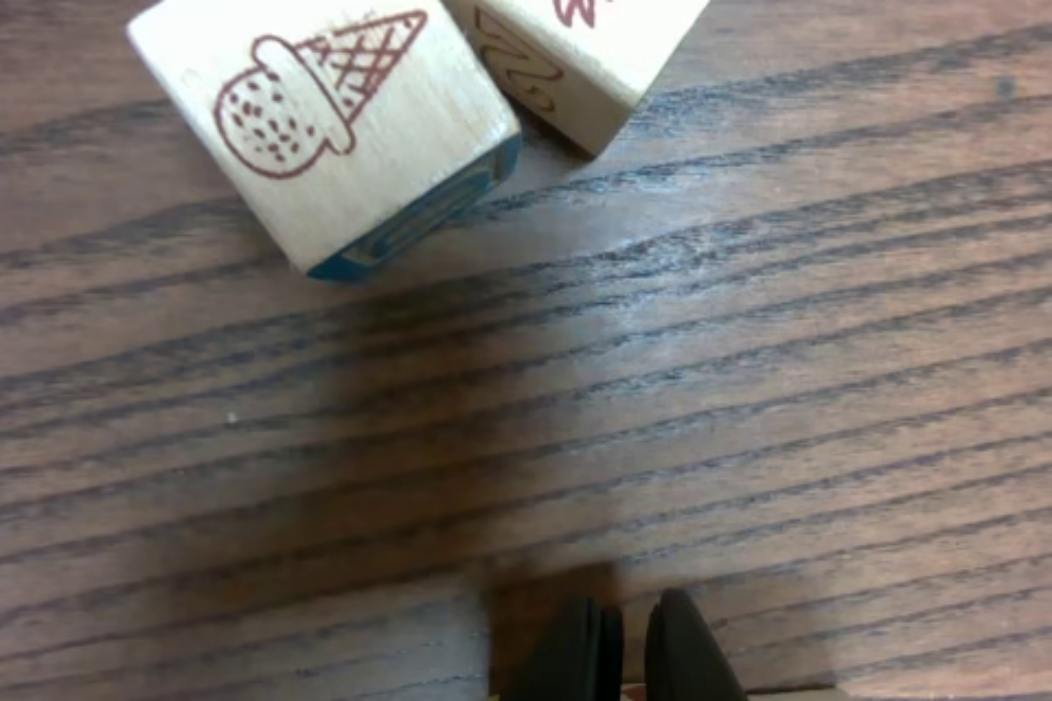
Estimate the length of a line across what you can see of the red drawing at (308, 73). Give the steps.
True size: about 1.3 cm
Opposite edges: (254, 42), (364, 106)
Size in pixels = sqrt((364 - 254)^2 + (106 - 42)^2) = 127 px
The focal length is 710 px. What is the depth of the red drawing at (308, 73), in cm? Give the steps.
Depth = focal length * true size / size in pixels = 710 * 1.3 / 127 = 7.3 cm
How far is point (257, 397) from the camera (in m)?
0.11
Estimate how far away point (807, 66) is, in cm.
11.3
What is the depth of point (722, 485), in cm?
11.8
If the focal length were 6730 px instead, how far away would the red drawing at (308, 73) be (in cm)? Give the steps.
Depth = focal length * true size / size in pixels = 6730 * 1.3 / 127 = 68.9 cm
